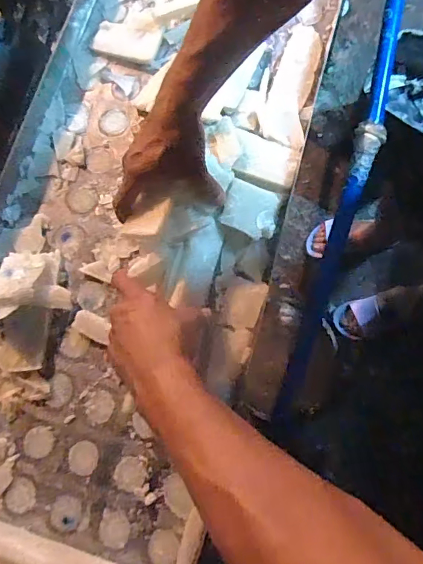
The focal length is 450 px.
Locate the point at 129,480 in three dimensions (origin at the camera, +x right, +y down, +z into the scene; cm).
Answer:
(-8.9, 20.9, 55.6)

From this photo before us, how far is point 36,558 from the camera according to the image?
1.757 feet

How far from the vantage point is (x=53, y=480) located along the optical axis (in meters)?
0.56

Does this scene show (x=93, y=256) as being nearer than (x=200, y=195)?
No

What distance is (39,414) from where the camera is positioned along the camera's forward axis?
22.32 inches

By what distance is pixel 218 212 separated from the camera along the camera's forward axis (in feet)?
1.76

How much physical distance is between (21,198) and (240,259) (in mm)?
298

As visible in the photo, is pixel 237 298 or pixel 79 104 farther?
pixel 79 104

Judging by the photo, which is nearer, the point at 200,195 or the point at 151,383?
the point at 151,383

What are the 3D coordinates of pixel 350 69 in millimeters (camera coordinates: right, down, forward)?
(468, -715, 1397)

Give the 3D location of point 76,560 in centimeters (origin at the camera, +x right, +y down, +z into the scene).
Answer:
(-13.7, 27.6, 53.8)

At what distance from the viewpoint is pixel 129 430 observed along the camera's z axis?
0.56 metres

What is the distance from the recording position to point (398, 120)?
1.06 m

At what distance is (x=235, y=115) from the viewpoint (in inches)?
22.42

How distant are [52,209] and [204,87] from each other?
274 mm

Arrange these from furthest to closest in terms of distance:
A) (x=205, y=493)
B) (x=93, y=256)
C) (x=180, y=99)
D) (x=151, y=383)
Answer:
(x=93, y=256)
(x=180, y=99)
(x=151, y=383)
(x=205, y=493)

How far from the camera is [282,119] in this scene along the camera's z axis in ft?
1.86

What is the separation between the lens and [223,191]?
54.1cm

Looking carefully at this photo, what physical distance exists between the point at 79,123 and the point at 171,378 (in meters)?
0.39

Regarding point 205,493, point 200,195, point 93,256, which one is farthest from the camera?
point 93,256

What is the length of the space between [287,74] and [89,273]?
1.220 feet

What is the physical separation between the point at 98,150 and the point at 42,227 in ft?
0.41

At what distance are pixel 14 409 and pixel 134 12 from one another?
1.781ft
